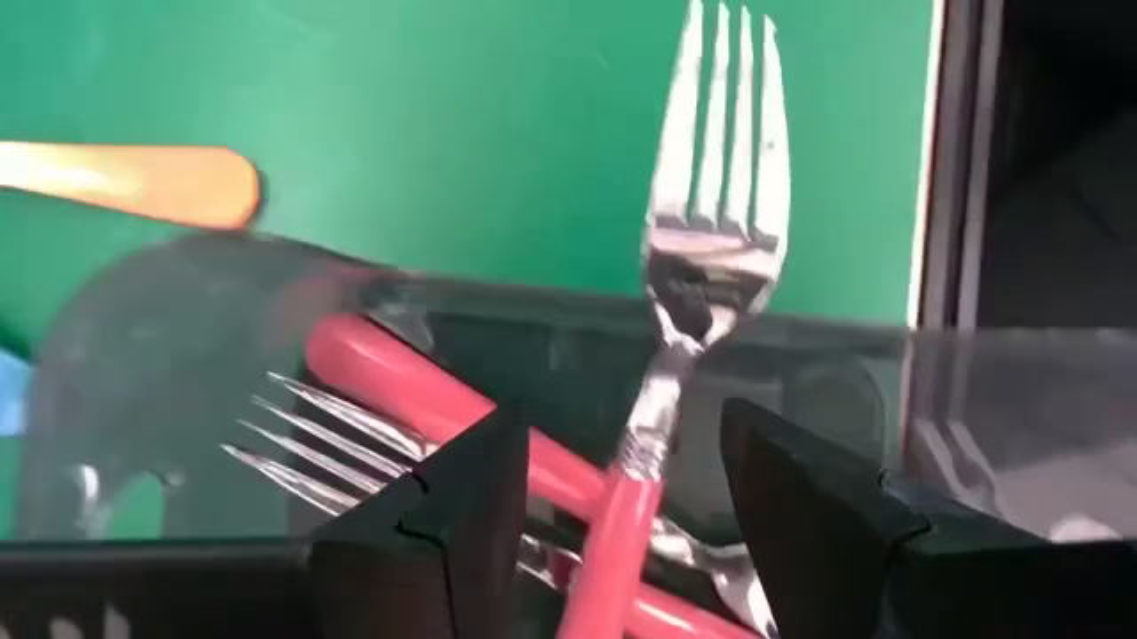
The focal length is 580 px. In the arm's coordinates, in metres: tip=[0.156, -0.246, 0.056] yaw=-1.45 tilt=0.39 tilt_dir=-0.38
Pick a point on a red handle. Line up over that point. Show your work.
Red handle: pixel (361, 361)
Spot straight below the gripper: (572, 391)
Error right in the image ~ -0.056 m
Error up in the image ~ 0.010 m
Image right, in the arm's axes = (cos(yaw), sin(yaw)) = (cos(-1.45), sin(-1.45)) = (0.121, -0.993)
Image up, in the arm's axes = (-sin(yaw), cos(yaw)) = (0.993, 0.121)
Move = error right * image right + error up * image up = -0.056 * (0.121, -0.993) + 0.010 * (0.993, 0.121) = (0.003, 0.057) m
Target = tip + move = (0.156, -0.246) + (0.003, 0.057) = (0.159, -0.189) m
Length of the move = sqrt(0.003**2 + 0.057**2) = 0.057 m
Lined up before the move (within 0.02 m)? 0.057 >= 0.02, so no
